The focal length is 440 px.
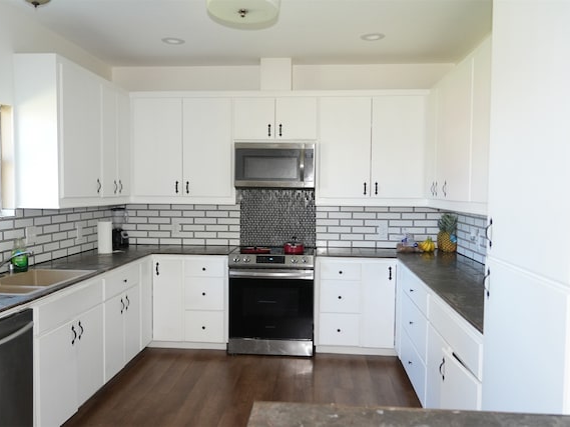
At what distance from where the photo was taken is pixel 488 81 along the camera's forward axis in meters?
2.44

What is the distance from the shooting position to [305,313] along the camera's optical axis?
381cm

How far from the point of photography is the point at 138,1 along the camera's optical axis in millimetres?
2779

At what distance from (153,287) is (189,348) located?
65 centimetres

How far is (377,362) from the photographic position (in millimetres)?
3782

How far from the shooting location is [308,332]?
12.5 feet

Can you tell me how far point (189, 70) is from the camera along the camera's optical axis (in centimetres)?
431

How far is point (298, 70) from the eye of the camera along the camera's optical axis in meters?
4.22

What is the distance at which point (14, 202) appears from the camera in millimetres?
2874

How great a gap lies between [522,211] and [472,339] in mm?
737

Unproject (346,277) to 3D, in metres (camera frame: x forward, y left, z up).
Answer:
(3.87, -0.53, -0.56)

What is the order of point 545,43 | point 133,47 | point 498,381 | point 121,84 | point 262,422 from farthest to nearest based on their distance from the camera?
point 121,84
point 133,47
point 498,381
point 545,43
point 262,422

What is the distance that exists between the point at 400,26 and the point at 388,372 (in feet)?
8.67

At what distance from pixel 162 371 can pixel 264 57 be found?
282 cm

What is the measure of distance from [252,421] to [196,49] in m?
3.35

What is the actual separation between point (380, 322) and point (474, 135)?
1860 mm

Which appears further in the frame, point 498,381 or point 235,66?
point 235,66

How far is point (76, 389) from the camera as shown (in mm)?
2675

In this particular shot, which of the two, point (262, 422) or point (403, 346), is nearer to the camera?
point (262, 422)

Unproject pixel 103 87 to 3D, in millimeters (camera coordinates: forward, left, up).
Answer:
(3518, 1454, 1012)

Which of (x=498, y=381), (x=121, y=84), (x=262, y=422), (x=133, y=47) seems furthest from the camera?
(x=121, y=84)

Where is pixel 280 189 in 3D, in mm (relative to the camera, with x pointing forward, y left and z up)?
(4262, 40, 231)

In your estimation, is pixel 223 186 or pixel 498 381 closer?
pixel 498 381
